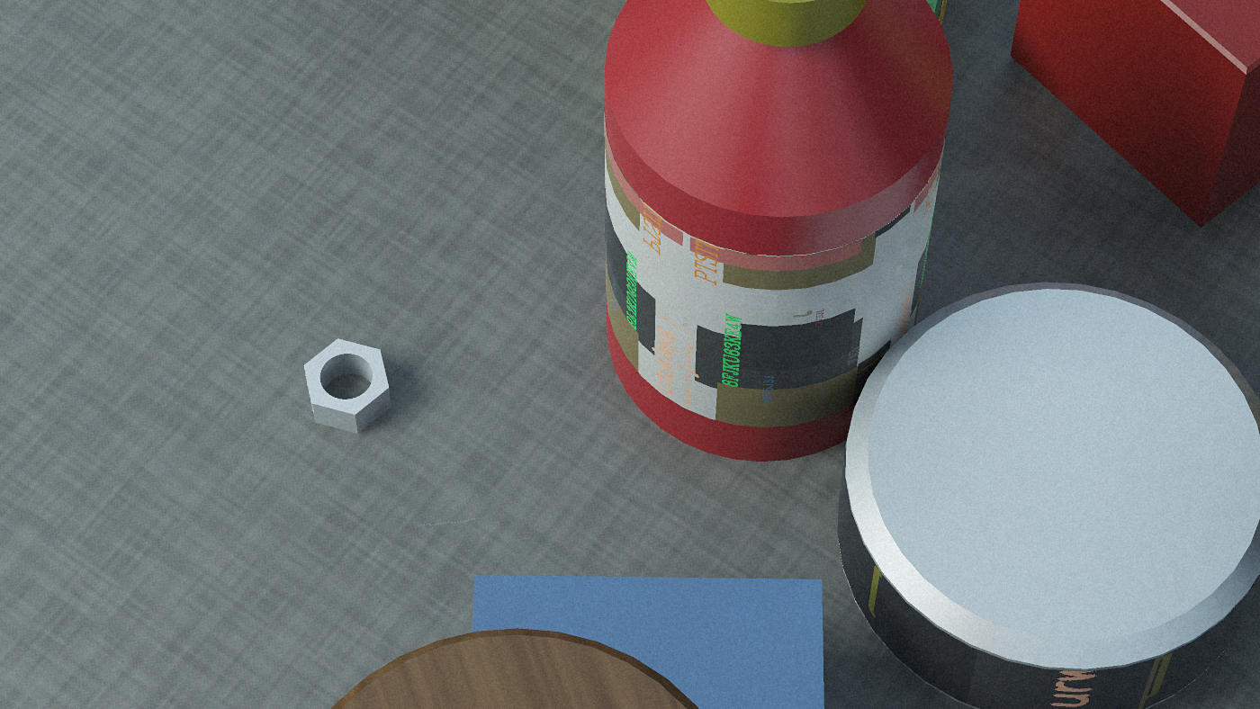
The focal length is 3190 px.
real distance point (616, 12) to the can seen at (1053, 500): 16.8 cm.
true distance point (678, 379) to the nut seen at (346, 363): 7.3 cm.
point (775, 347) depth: 61.5 cm.
